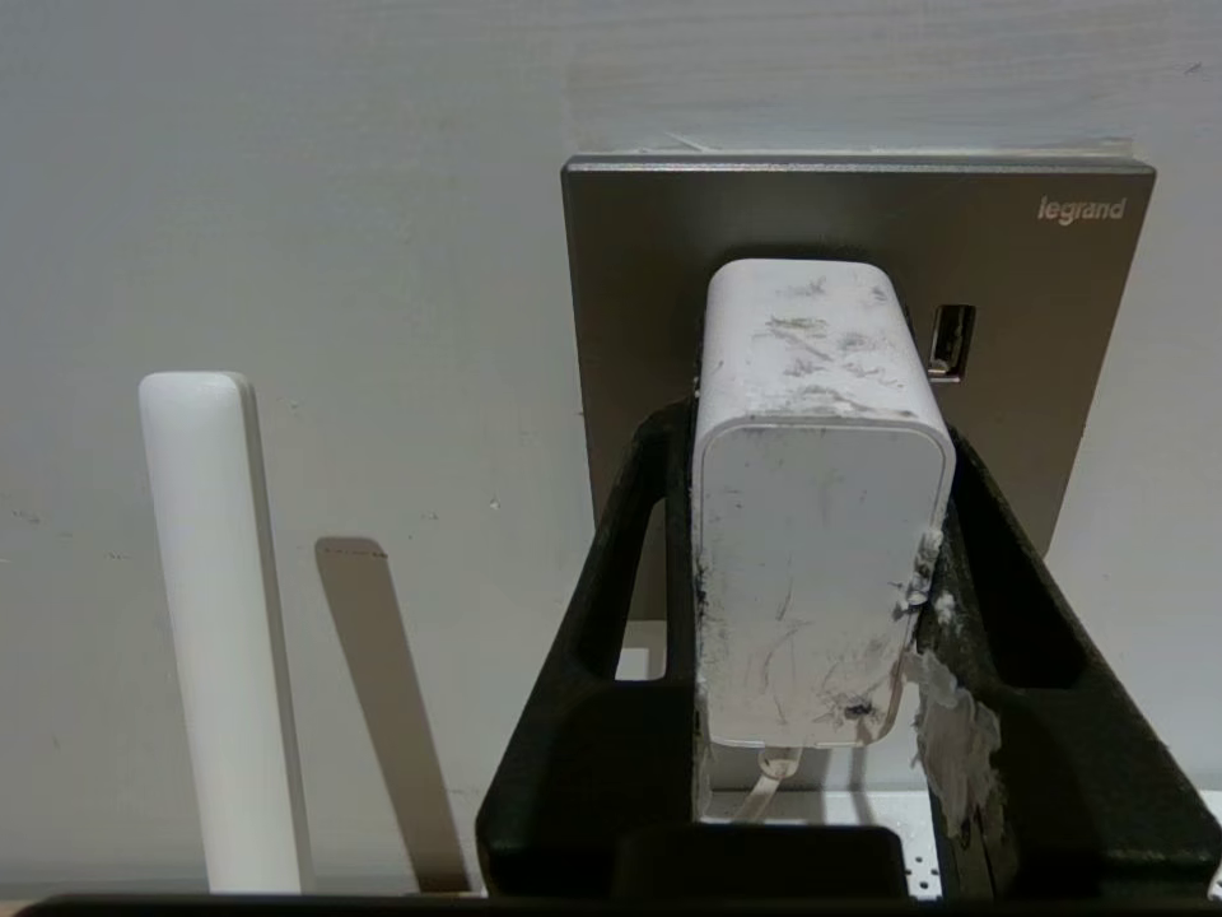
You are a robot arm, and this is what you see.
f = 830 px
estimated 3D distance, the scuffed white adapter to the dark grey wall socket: 0.064 meters
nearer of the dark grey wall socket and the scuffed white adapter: the scuffed white adapter
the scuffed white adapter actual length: 0.073 meters
